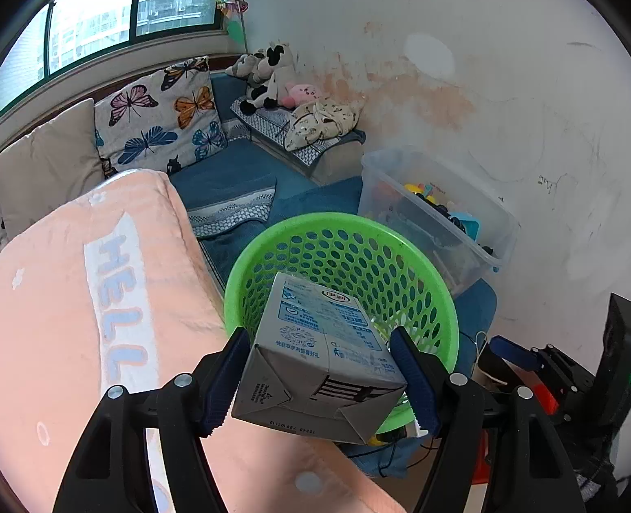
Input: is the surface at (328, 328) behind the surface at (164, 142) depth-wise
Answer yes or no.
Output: no
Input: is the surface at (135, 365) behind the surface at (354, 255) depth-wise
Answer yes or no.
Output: no
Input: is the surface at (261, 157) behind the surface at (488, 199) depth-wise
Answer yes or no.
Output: yes
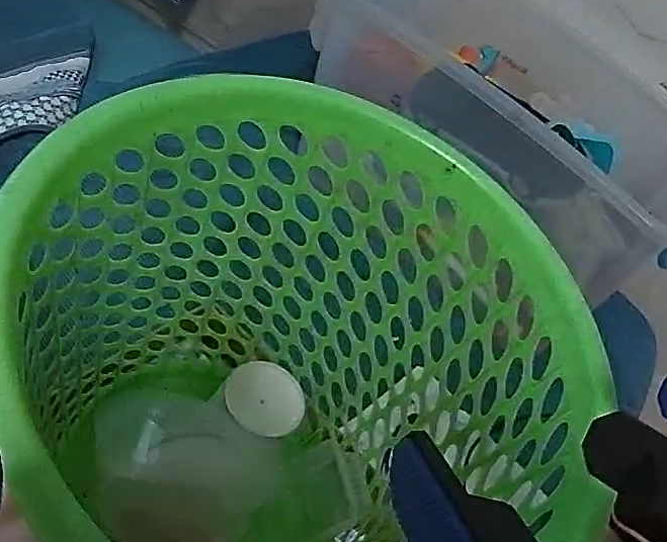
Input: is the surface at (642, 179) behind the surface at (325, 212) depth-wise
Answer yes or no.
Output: yes
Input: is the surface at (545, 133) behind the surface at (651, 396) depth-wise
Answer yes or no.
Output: no
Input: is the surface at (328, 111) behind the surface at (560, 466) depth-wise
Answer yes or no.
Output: yes
